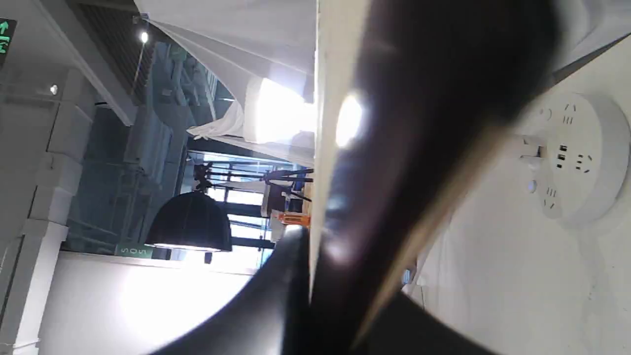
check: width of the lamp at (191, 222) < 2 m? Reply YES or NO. YES
